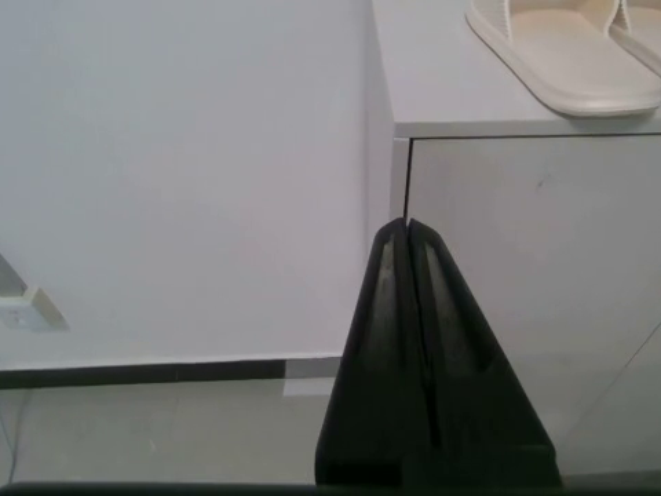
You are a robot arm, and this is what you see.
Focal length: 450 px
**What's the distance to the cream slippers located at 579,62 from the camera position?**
220 mm

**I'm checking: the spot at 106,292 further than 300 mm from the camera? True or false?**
true

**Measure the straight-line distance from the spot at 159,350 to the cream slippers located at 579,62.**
735 mm

